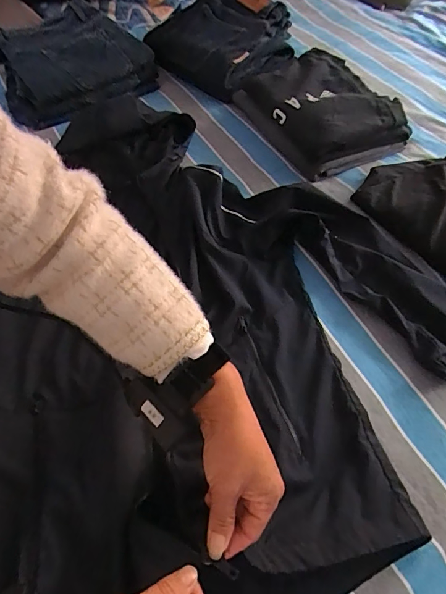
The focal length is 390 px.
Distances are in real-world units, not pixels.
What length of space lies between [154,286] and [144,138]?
1.795 ft

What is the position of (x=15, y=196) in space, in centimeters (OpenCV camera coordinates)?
(-14.2, -6.9, 26.6)

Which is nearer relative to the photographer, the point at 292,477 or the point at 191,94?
the point at 292,477

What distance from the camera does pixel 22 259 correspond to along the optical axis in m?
0.307

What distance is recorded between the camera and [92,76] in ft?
2.762

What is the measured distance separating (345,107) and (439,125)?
0.822ft

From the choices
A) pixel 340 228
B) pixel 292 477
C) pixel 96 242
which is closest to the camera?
pixel 96 242

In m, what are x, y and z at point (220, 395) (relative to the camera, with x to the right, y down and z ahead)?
(-0.002, 0.085, 0.336)

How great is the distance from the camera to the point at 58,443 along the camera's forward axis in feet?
1.548

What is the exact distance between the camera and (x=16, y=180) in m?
0.265

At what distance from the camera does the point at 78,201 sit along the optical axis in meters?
0.311

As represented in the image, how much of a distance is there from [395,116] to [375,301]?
39.1 centimetres

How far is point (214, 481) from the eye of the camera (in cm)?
32.8

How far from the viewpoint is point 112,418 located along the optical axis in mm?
477

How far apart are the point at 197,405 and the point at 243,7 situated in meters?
0.903

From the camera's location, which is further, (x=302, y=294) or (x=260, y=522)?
(x=302, y=294)

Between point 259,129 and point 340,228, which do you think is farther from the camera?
point 259,129

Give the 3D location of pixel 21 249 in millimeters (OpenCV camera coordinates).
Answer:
(-157, -37, 303)

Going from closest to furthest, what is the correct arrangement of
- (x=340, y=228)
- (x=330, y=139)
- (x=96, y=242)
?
(x=96, y=242)
(x=340, y=228)
(x=330, y=139)

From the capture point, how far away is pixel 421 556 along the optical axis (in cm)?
41.3

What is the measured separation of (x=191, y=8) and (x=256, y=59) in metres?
0.252

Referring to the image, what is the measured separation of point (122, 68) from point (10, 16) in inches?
14.82

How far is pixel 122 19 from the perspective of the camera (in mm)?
1056
